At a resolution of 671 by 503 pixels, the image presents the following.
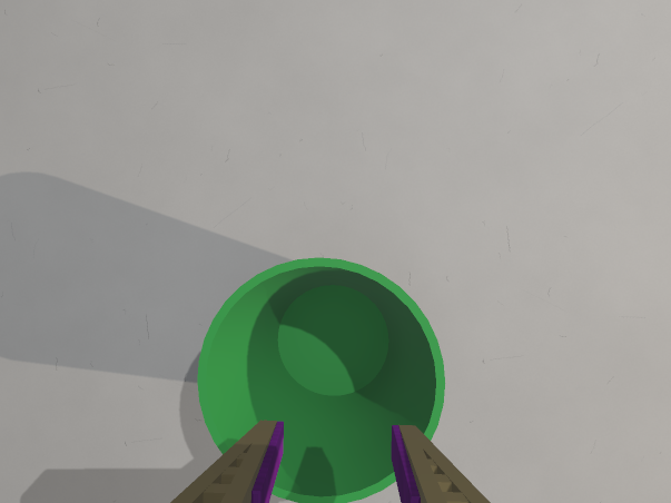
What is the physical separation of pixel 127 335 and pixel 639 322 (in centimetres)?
24.7

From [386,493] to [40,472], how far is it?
0.174m

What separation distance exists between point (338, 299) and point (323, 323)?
14 millimetres

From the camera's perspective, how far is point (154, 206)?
0.263m

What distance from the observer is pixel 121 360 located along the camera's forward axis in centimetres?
26.6

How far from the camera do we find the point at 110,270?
0.871 ft

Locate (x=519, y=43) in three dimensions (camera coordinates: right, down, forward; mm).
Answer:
(87, -98, 252)

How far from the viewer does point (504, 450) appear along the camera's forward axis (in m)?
0.257

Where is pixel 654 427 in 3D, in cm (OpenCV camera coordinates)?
(15.0, 8.3, 25.2)

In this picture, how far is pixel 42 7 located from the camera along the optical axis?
0.264 metres

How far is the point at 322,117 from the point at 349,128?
0.048ft

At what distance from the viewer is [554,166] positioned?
25.2 centimetres

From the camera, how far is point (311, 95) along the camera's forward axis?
0.258 metres

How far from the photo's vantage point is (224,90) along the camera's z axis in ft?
0.854
